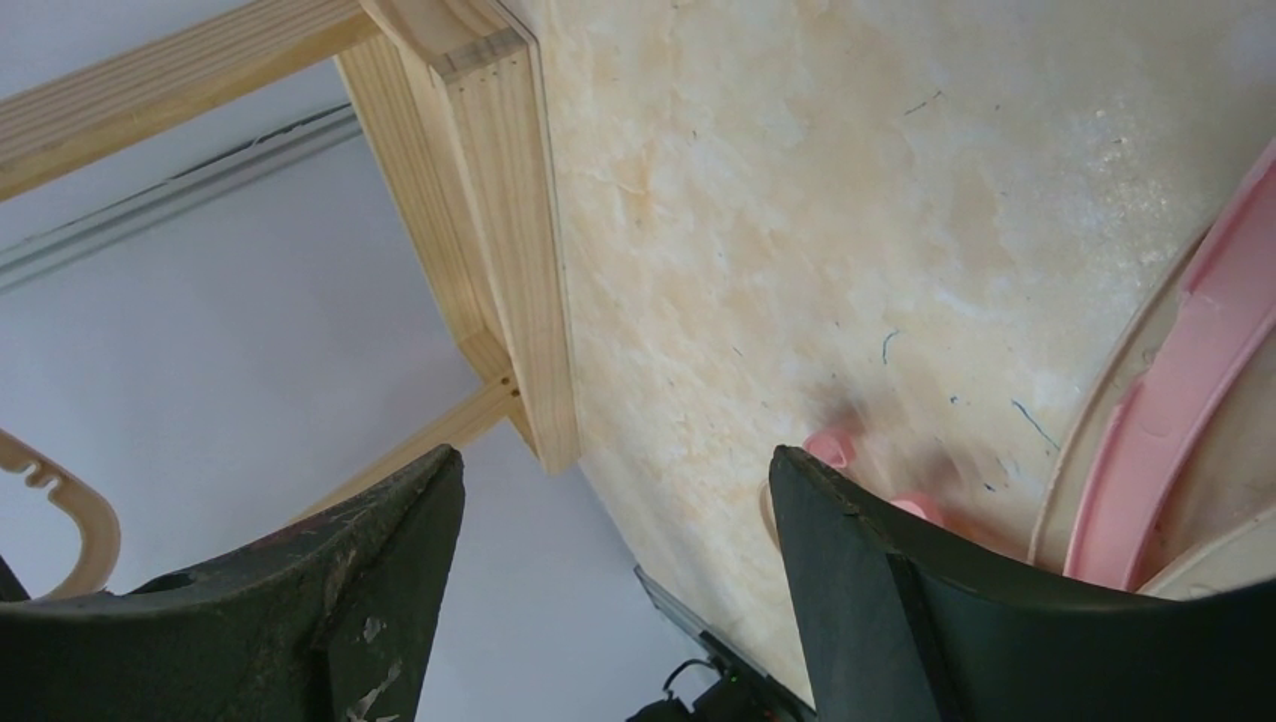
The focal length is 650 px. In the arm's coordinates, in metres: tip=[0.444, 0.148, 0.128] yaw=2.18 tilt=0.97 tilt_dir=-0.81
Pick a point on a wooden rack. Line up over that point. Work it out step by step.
Wooden rack: pixel (437, 56)
Where the gripper would land: (941, 257)
Offset right in the image ≈ -0.241 m
Offset up in the image ≈ -0.043 m, after correcting for the viewing angle (in raw pixels, the point is above the landing spot)
Image right, in the arm's axes = (cos(yaw), sin(yaw)) = (cos(2.18), sin(2.18)) = (-0.572, 0.820)
Image up, in the arm's axes = (-sin(yaw), cos(yaw)) = (-0.820, -0.572)
Move = offset right × image right + offset up × image up = -0.241 × (-0.572, 0.820) + (-0.043) × (-0.820, -0.572) = (0.173, -0.173) m
Goal = tip + move = (0.444, 0.148) + (0.173, -0.173) = (0.617, -0.025) m
Length of the move = √(0.173² + (-0.173)²) = 0.245 m
Already lined up (within 0.02 m)? 0.245 ≥ 0.02, so no
